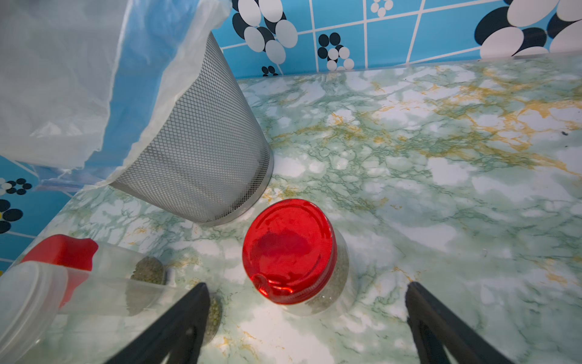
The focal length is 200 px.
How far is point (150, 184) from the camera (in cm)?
22.3
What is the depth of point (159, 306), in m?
0.209
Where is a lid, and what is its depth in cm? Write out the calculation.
Position in the image: (289, 249)
Edges: (263, 211), (317, 292)
Size in pixels = √((317 - 263)² + (292 - 211)²) = 97 px
Actual size ≈ 6.1 cm
Depth = focal length · actual size / size in pixels = 200 · 6.1 / 97 = 12.6 cm
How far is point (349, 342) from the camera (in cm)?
20.7
